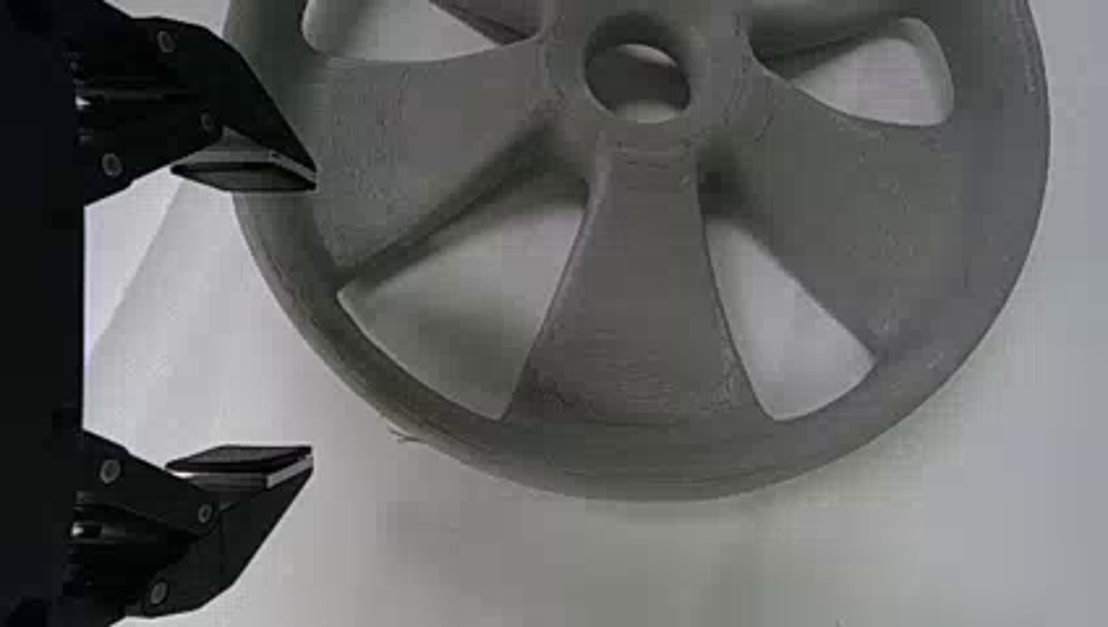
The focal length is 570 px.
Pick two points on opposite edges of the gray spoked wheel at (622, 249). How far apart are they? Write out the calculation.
Real size ≈ 25.2 cm
Edge pixels: (254, 249), (1028, 249)
Apparent size = 1028 - 254 = 774 px
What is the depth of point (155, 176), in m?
0.232
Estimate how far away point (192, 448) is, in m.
0.216
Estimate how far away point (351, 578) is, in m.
0.209
